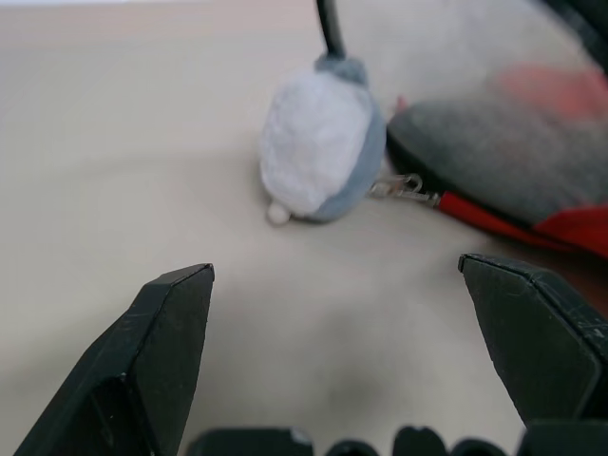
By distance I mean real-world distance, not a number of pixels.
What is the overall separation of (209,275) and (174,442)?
0.141 ft

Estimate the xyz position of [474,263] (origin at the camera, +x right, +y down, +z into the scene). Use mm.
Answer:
(46, 9, 101)

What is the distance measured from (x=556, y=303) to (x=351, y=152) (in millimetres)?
123

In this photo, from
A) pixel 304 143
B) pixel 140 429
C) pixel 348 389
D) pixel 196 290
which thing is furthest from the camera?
pixel 304 143

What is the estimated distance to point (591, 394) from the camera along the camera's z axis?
0.060 m

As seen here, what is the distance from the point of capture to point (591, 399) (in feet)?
0.198

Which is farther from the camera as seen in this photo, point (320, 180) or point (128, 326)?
point (320, 180)

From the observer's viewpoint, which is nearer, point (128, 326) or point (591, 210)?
point (128, 326)

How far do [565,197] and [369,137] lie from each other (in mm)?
91

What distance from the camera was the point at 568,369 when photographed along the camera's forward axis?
0.212 ft

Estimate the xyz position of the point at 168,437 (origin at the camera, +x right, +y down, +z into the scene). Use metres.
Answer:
(-0.025, 0.039, 0.070)

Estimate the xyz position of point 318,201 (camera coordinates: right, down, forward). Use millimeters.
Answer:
(7, -14, 186)

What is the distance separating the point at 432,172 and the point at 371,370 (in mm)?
124

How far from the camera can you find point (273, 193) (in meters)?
0.196

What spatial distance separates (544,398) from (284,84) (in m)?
0.173

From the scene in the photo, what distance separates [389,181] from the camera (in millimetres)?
233

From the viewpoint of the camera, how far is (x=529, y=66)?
0.140 meters

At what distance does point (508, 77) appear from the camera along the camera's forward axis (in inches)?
5.88

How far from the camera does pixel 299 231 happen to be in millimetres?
206

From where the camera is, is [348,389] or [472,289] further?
[348,389]

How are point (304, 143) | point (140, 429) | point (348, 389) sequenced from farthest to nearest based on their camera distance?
point (304, 143)
point (348, 389)
point (140, 429)

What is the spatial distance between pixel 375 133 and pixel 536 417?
0.144 meters

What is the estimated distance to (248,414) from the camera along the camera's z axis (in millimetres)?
122
